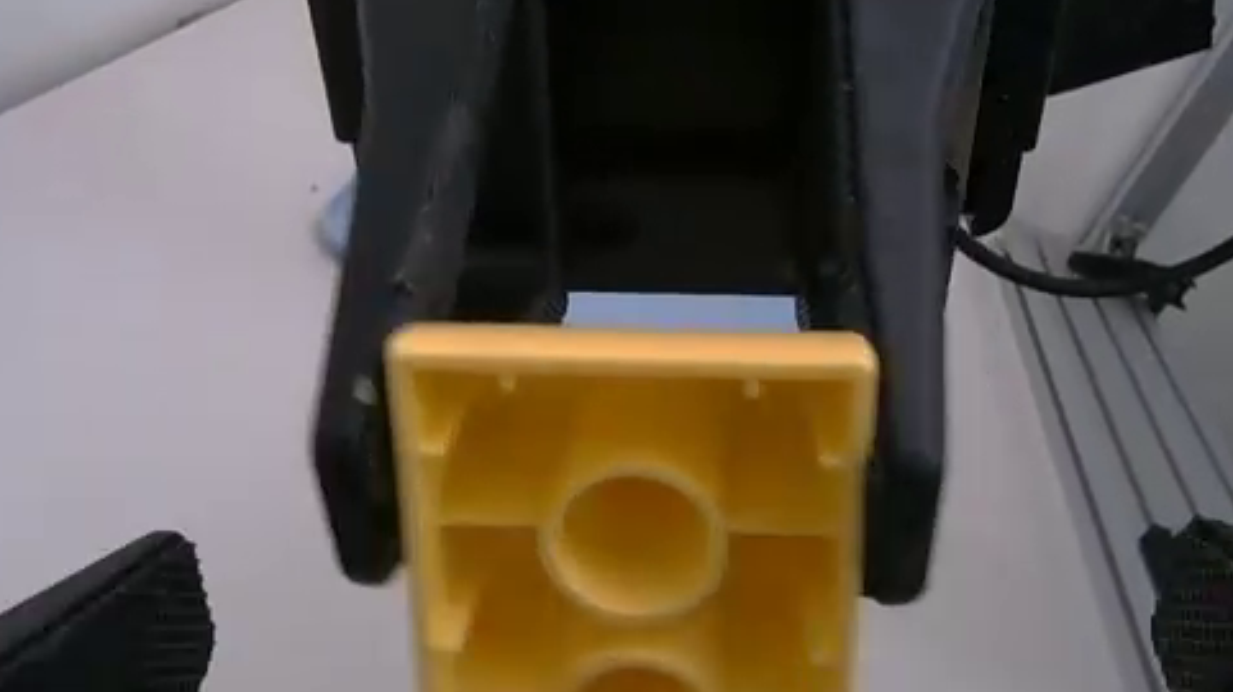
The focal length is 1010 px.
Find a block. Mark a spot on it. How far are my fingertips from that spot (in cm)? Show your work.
Where the fingertips would meet: at (685, 583), depth ≈ 9.5 cm
Block: at (637, 580), depth ≈ 6.5 cm
Forward = object depth - fingertip depth = 6.5 - 9.5 = -3.0 cm
Right of the fingertips ≈ -0.3 cm
Down from the fingertips ≈ -1.1 cm
Distance = sqrt(forward^2 + right^2 + down^2) = sqrt((-3.0)^2 + (-0.3)^2 + (-1.1)^2) = 3.2 cm
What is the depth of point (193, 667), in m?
0.092
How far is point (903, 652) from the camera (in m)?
0.470
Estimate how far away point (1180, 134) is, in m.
0.877
